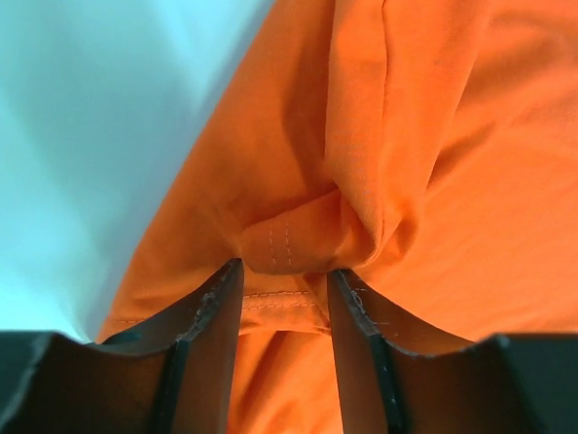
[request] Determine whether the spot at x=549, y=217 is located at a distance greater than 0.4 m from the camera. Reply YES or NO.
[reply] NO
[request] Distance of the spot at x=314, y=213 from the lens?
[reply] 0.141 m.
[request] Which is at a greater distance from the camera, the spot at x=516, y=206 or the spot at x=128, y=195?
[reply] The spot at x=516, y=206 lies farther out.
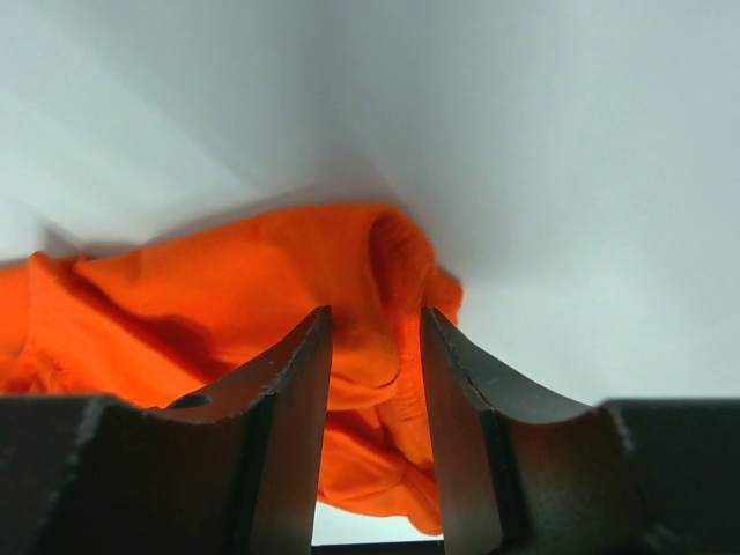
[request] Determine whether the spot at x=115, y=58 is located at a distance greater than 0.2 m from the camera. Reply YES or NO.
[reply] NO
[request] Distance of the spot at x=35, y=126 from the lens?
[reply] 0.166 m.
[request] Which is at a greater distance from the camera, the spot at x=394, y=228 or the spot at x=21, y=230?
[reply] The spot at x=21, y=230 lies farther out.
